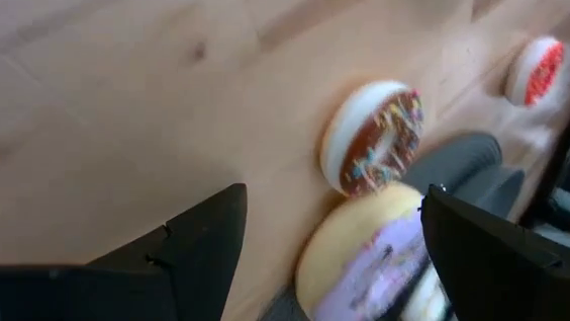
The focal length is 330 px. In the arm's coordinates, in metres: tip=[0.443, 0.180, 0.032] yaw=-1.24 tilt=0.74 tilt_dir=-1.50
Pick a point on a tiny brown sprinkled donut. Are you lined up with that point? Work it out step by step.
Tiny brown sprinkled donut: pixel (373, 138)
Going straight down, the gripper lands at: (298, 174)
Error right in the picture ≈ 0.019 m
Error up in the picture ≈ 0.017 m
Picture right, in the arm's axes = (cos(yaw), sin(yaw)) = (cos(-1.24), sin(-1.24)) = (0.325, -0.946)
Picture up, in the arm's axes = (-sin(yaw), cos(yaw)) = (0.946, 0.325)
Move = error right × picture right + error up × picture up = 0.019 × (0.325, -0.946) + 0.017 × (0.946, 0.325) = (0.022, -0.012) m
Target = tip + move = (0.443, 0.180) + (0.022, -0.012) = (0.465, 0.168) m
Distance to move = √(0.022² + (-0.012)²) = 0.025 m
Lined up (within 0.02 m)? 0.025 ≥ 0.02, so no
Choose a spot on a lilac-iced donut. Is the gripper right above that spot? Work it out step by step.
Lilac-iced donut: pixel (368, 263)
Going straight down, the gripper lands at: (298, 174)
Error right in the picture ≈ 0.013 m
Error up in the picture ≈ -0.035 m
Picture right, in the arm's axes = (cos(yaw), sin(yaw)) = (cos(-1.24), sin(-1.24)) = (0.325, -0.946)
Picture up, in the arm's axes = (-sin(yaw), cos(yaw)) = (0.946, 0.325)
Move = error right × picture right + error up × picture up = 0.013 × (0.325, -0.946) + (-0.035) × (0.946, 0.325) = (-0.029, -0.024) m
Target = tip + move = (0.443, 0.180) + (-0.029, -0.024) = (0.414, 0.156) m
Distance to move = √((-0.029)² + (-0.024)²) = 0.038 m
Lined up (within 0.02 m)? 0.038 ≥ 0.02, so no
